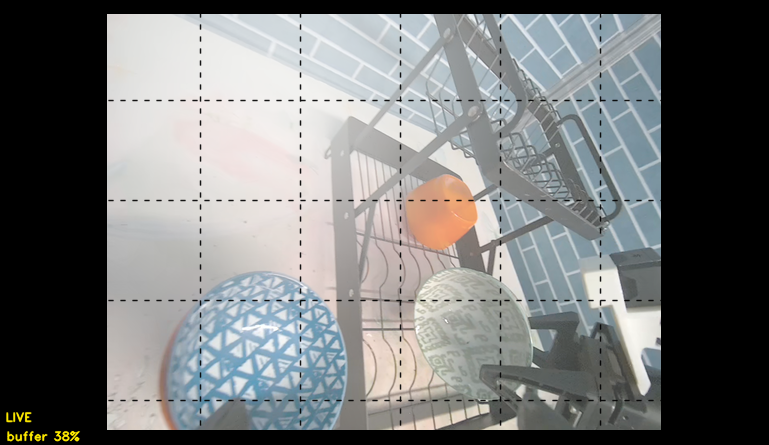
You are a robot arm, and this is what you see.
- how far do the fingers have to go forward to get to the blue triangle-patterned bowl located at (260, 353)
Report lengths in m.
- 0.104m or so.
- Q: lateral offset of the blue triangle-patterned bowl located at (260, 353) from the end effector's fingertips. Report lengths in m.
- My estimate is 0.094m left.
